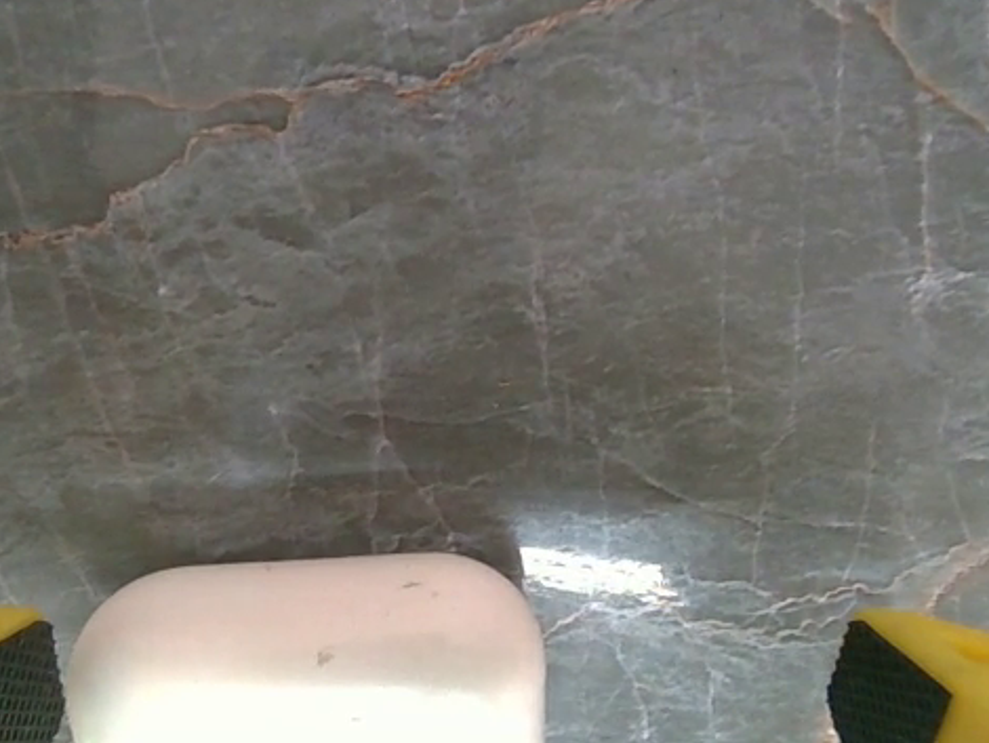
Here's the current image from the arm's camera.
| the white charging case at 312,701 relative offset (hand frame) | left: 1.5 centimeters, down: 0.7 centimeters, back: 0.2 centimeters |
